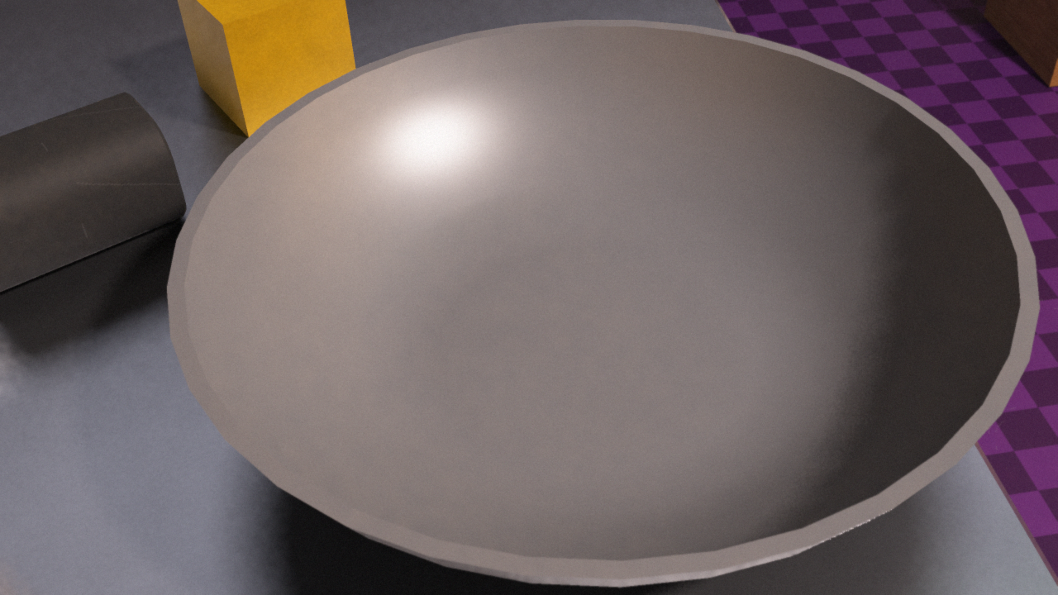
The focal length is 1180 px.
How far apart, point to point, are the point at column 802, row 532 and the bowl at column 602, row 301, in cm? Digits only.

9.1

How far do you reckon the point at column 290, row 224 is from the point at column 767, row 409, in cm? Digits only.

10.2

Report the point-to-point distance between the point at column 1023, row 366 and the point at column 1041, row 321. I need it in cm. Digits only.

133.0

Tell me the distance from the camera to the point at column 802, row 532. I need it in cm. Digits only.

16.2

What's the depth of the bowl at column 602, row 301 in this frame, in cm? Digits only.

24.5

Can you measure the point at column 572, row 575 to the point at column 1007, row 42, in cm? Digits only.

193.6

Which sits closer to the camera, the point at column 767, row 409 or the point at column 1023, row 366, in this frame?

point at column 1023, row 366

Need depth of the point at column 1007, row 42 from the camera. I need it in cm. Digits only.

188.3

